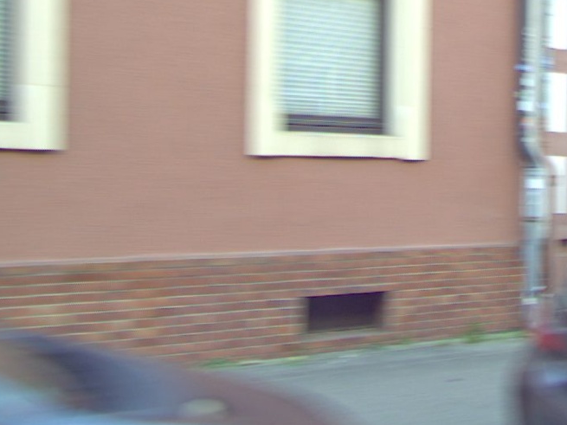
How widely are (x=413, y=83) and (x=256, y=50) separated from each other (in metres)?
1.27

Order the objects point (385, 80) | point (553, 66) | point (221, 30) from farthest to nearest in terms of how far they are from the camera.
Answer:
point (553, 66) → point (385, 80) → point (221, 30)

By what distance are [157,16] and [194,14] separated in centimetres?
25

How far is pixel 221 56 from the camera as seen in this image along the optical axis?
5848mm

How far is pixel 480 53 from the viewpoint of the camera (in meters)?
6.69

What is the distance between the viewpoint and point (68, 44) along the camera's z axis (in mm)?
5466

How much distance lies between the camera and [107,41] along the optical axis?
18.2 feet

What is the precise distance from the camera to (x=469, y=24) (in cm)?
664

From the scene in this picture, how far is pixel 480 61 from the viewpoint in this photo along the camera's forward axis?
670 cm

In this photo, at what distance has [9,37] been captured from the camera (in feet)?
17.8

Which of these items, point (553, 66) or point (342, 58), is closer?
point (342, 58)

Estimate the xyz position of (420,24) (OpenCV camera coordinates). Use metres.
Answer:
(1.06, -1.39, 6.45)

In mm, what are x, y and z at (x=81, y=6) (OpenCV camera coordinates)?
(-1231, -1233, 5454)

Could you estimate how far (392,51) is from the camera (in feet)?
21.1

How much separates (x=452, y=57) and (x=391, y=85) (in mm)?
572

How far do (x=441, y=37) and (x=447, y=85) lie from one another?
0.36 metres

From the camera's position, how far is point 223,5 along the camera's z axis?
5821 millimetres

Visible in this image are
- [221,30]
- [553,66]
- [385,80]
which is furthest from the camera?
[553,66]

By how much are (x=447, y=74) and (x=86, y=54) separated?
273 centimetres

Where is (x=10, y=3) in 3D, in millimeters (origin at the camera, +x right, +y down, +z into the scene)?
(-1630, -1226, 5389)

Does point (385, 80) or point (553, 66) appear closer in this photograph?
point (385, 80)

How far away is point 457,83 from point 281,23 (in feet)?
4.77
